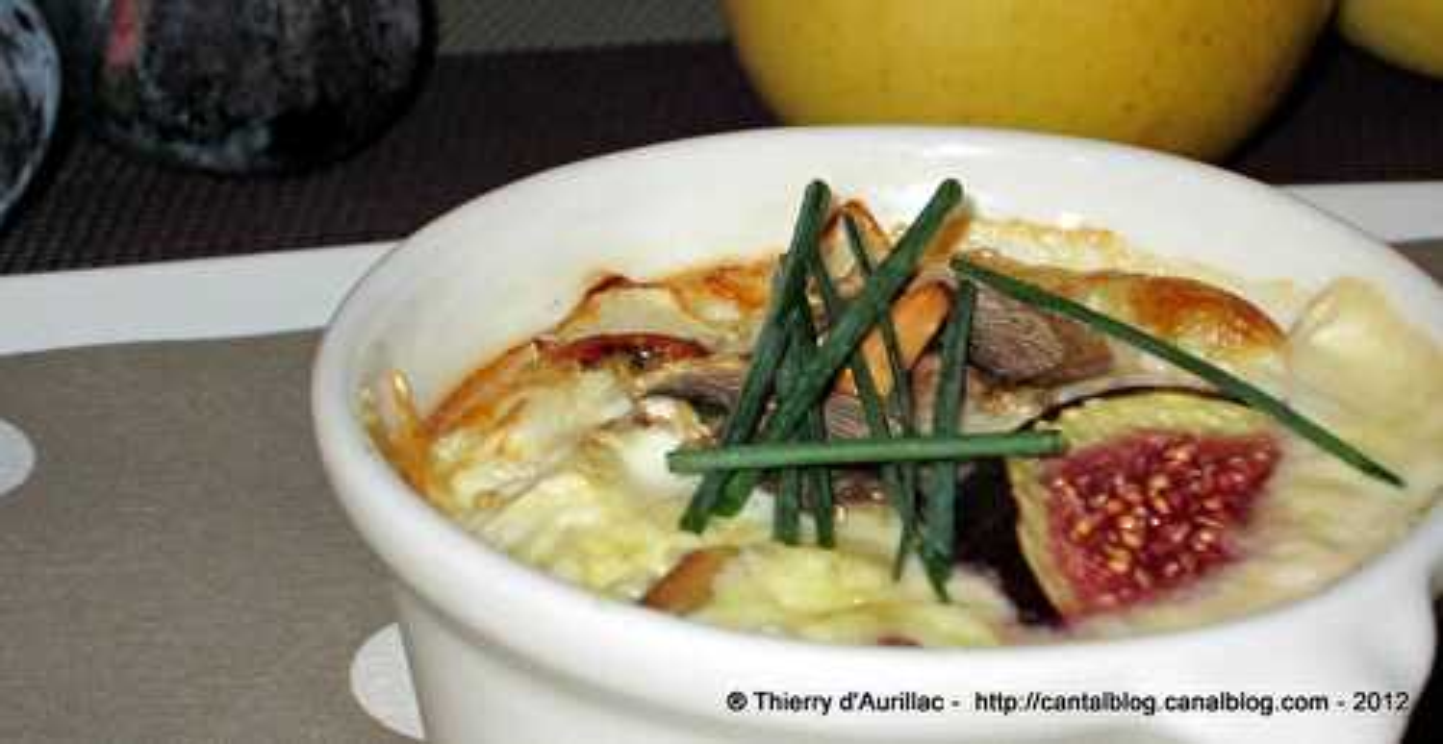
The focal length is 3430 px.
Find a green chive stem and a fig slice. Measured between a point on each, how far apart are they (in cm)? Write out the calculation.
Green chive stem: pixel (1178, 361), depth ~ 33.4 cm
Fig slice: pixel (1141, 497), depth ~ 33.0 cm
Gap in the image plane ~ 1.4 cm
Depth gap = 33.4 - 33.0 = 0.4 cm
Distance = sqrt(gap in the image plane**2 + depth gap**2) = sqrt(1.4**2 + 0.4**2) = 1.5 cm
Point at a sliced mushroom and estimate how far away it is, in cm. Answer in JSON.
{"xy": [1034, 344], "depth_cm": 35.0}
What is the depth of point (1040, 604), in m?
0.31
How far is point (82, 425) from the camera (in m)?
0.41
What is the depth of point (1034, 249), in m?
0.38
